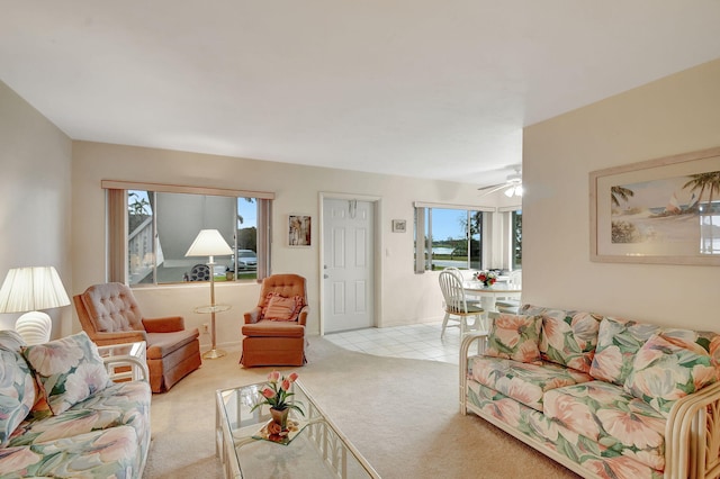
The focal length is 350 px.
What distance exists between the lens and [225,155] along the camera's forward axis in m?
4.32

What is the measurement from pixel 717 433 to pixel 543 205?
1882 millimetres

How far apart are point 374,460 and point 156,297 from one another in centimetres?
315

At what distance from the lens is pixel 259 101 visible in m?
2.73

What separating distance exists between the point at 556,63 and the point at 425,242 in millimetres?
4010

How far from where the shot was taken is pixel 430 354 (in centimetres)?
411

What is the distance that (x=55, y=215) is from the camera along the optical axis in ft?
10.7

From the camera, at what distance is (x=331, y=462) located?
5.62 feet

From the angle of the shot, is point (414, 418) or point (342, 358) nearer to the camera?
point (414, 418)

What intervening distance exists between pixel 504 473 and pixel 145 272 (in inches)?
162

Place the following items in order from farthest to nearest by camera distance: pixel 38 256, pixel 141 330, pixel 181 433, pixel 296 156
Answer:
1. pixel 296 156
2. pixel 141 330
3. pixel 38 256
4. pixel 181 433

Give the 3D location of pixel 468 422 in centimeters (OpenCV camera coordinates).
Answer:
(80, 134, 254)

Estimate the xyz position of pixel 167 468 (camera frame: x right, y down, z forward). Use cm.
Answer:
(-113, 134, 203)

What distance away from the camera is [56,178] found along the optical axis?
3.26 meters

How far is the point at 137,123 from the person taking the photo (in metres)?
3.16

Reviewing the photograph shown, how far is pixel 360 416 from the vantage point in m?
2.64

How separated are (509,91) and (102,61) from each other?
2706mm

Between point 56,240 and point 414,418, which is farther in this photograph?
point 56,240

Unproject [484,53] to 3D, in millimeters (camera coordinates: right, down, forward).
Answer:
(735, -1100, 2045)

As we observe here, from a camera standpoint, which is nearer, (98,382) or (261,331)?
(98,382)

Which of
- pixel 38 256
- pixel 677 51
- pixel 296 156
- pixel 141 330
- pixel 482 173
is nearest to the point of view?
pixel 677 51

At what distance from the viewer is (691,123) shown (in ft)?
7.27

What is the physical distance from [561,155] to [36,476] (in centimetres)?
376
